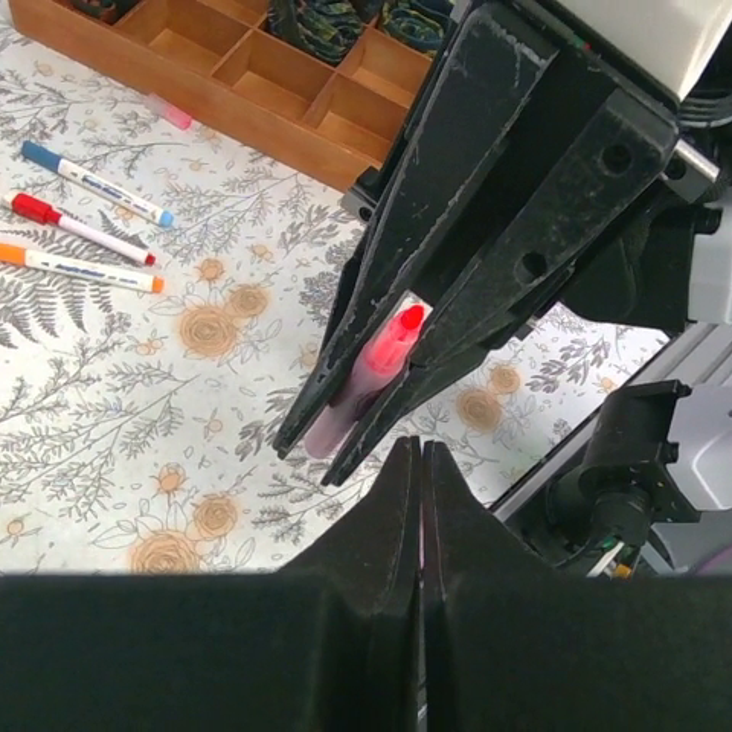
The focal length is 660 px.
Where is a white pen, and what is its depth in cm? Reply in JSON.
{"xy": [35, 153], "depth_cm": 50.2}
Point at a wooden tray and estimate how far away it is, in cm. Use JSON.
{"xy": [206, 83], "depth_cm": 54.4}
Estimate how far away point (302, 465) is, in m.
0.47
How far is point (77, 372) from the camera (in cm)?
44.4
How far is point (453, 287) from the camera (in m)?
0.17
